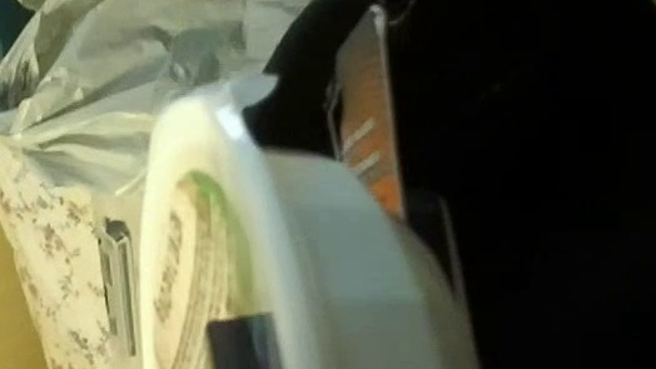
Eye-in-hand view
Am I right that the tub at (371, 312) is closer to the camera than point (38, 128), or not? Yes.
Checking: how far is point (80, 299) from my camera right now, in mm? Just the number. 1144
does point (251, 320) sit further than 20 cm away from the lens No.
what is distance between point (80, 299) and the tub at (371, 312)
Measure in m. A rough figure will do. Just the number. 1.06
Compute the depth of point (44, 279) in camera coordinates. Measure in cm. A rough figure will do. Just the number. 120
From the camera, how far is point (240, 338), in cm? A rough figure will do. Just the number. 15
